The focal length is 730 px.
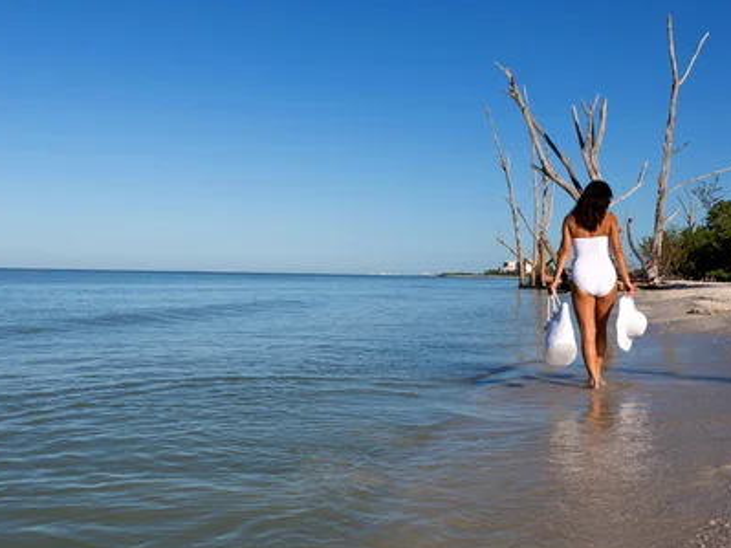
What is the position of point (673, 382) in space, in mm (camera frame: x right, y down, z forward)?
(3201, 1129, 7595)

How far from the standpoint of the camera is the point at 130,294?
48251 millimetres

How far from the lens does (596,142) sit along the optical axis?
21.7 meters

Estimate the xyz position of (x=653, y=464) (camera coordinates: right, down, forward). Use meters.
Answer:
(1.68, 1.12, 4.26)

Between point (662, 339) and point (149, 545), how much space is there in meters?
11.2

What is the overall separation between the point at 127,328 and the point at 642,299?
2038cm

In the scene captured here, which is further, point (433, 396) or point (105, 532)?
point (433, 396)

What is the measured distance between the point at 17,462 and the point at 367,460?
2.25 metres

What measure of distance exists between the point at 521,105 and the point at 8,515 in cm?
1978

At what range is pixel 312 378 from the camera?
858 centimetres

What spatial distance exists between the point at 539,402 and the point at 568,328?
1.07 meters

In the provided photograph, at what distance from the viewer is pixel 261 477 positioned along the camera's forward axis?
4210mm

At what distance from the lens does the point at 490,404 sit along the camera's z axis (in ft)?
22.0

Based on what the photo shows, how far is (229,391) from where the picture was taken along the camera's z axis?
758 cm

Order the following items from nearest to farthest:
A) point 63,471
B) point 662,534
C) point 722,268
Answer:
point 662,534 < point 63,471 < point 722,268

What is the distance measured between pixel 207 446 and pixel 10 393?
3.62 meters

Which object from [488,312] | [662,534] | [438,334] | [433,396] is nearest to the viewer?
[662,534]

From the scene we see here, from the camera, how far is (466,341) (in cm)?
1374

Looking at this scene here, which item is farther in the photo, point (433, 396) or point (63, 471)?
point (433, 396)

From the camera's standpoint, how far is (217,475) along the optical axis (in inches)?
167

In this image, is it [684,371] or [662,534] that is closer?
[662,534]

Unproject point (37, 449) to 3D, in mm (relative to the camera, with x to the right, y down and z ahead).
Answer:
(-2265, 1216, 4944)

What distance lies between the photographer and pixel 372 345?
12894 millimetres
